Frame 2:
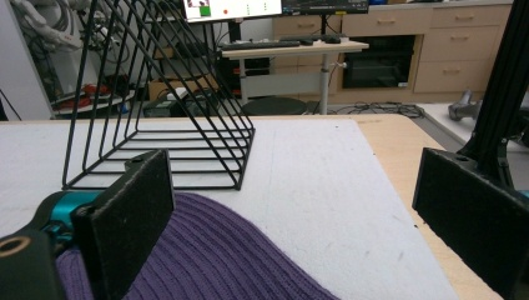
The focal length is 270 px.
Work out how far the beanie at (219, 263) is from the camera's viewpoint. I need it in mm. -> 188 millimeters
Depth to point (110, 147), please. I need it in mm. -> 383 millimeters
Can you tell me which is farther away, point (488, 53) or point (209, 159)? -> Point (488, 53)
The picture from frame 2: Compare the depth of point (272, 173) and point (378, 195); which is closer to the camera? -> Point (378, 195)
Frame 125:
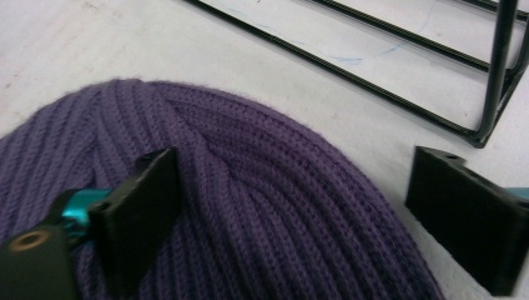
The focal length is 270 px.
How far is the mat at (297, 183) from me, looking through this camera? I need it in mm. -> 89 millimeters
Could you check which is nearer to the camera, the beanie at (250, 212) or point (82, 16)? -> The beanie at (250, 212)
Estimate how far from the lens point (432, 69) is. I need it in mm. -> 116 millimeters
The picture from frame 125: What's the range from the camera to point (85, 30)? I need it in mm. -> 152 millimeters
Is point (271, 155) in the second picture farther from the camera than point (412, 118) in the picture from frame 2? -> No
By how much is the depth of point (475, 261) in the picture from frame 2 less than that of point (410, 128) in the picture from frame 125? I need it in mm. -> 35 millimeters
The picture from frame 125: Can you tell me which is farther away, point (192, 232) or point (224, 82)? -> Point (224, 82)
